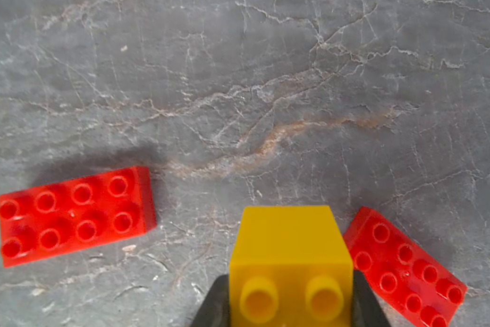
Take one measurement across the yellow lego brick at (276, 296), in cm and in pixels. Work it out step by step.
True size ≈ 3.1 cm
Edge pixels: (230, 297), (351, 296)
Apparent size = √((351 − 230)² + (297 − 296)²) = 121 px
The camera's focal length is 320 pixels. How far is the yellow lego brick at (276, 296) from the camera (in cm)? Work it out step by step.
Depth = focal length × true size ÷ apparent size = 320 × 3.1 ÷ 121 = 8.2 cm
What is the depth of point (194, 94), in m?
0.19
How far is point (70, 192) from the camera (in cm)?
15.3
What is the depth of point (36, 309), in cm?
16.0
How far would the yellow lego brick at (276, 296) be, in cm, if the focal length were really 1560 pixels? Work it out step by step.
Depth = focal length × true size ÷ apparent size = 1560 × 3.1 ÷ 121 = 40.0 cm
